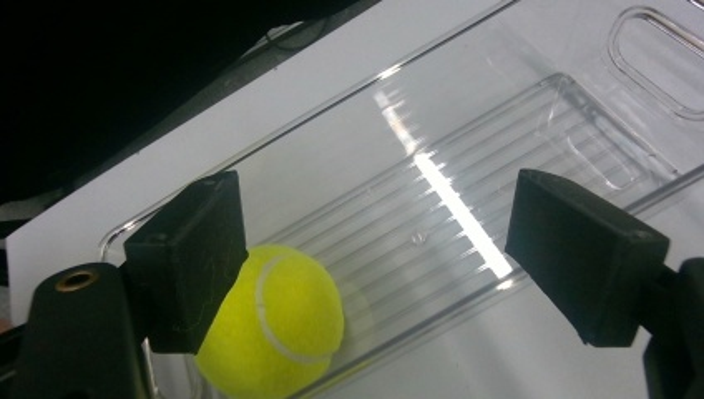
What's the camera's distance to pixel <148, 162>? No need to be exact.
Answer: Roughly 28 cm
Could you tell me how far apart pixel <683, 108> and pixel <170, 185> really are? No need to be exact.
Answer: Roughly 32 cm
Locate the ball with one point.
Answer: <278, 320>
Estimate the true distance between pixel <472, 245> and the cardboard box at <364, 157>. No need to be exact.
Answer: Not in this picture
